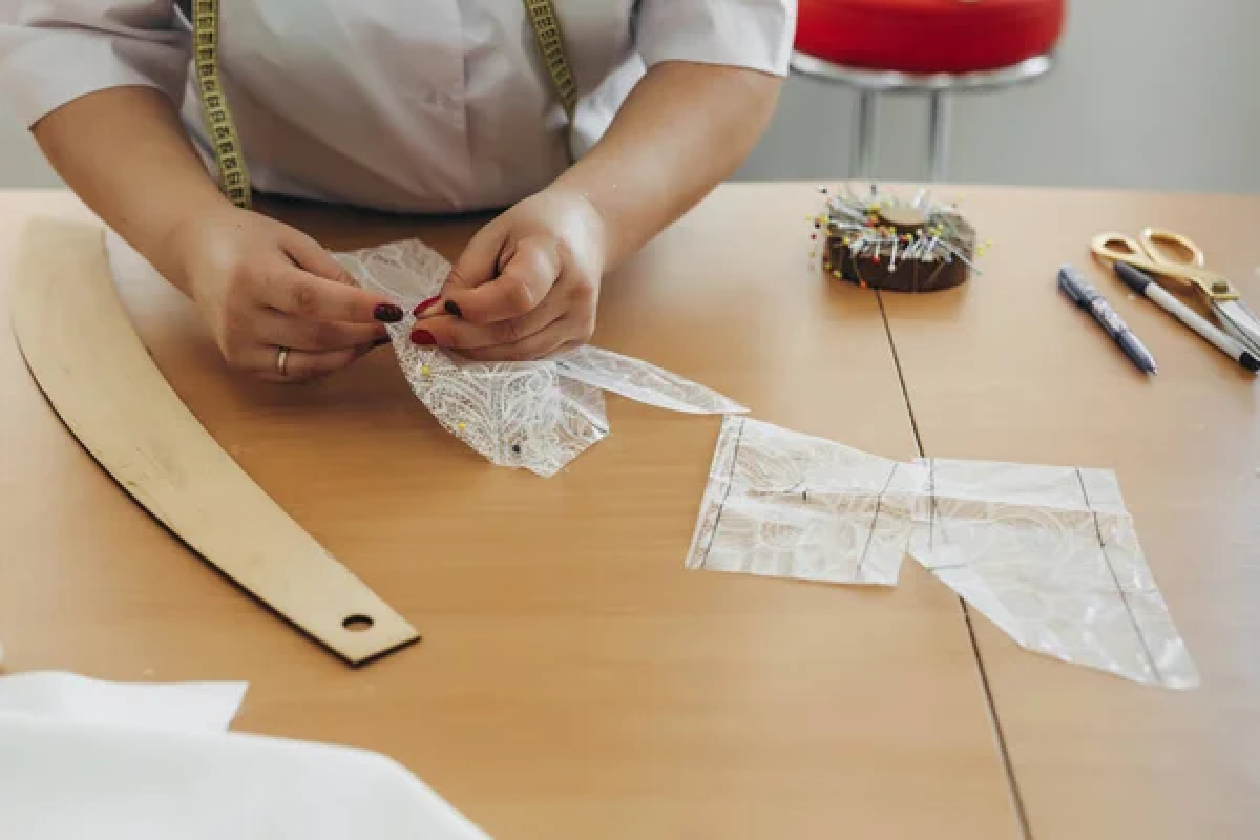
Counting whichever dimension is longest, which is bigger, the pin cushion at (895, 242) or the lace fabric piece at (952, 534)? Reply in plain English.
In reality, between the pin cushion at (895, 242) and the lace fabric piece at (952, 534), the bigger object is the lace fabric piece.

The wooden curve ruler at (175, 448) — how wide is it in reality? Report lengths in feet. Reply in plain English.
The true width of the wooden curve ruler at (175, 448) is 0.2 feet.

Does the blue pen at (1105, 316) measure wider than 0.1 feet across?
nope

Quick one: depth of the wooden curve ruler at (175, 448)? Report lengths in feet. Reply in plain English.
The range from the camera to the wooden curve ruler at (175, 448) is 4.1 feet.

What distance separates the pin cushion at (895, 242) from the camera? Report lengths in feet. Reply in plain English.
The distance between the lens and the pin cushion at (895, 242) is 4.9 feet.

